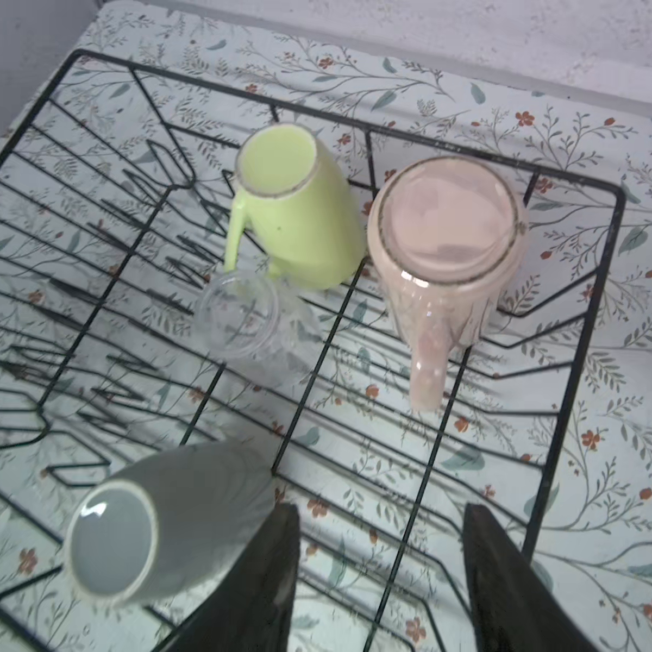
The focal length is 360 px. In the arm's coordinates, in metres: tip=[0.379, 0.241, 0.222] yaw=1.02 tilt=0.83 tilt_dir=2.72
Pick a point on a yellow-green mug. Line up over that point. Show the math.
Yellow-green mug: at (293, 195)
Going straight down, the gripper lands at: (418, 488)
Error right in the image ~ -0.067 m
Error up in the image ~ 0.161 m
Image right, in the arm's axes = (cos(yaw), sin(yaw)) = (cos(1.02), sin(1.02)) = (0.523, 0.852)
Image up, in the arm's axes = (-sin(yaw), cos(yaw)) = (-0.852, 0.523)
Move = error right * image right + error up * image up = -0.067 * (0.523, 0.852) + 0.161 * (-0.852, 0.523) = (-0.172, 0.027) m
Target = tip + move = (0.379, 0.241) + (-0.172, 0.027) = (0.207, 0.268) m
Length of the move = sqrt((-0.172)**2 + 0.027**2) = 0.174 m
Already lined up (within 0.02 m)? 0.174 >= 0.02, so no
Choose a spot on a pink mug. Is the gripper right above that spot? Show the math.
Pink mug: at (448, 215)
Going straight down, the gripper lands at: (418, 488)
Error right in the image ~ 0.026 m
Error up in the image ~ 0.129 m
Image right, in the arm's axes = (cos(yaw), sin(yaw)) = (cos(1.02), sin(1.02)) = (0.523, 0.852)
Image up, in the arm's axes = (-sin(yaw), cos(yaw)) = (-0.852, 0.523)
Move = error right * image right + error up * image up = 0.026 * (0.523, 0.852) + 0.129 * (-0.852, 0.523) = (-0.096, 0.090) m
Target = tip + move = (0.379, 0.241) + (-0.096, 0.090) = (0.283, 0.331) m
Length of the move = sqrt((-0.096)**2 + 0.090**2) = 0.132 m
Lined up (within 0.02 m)? 0.132 >= 0.02, so no
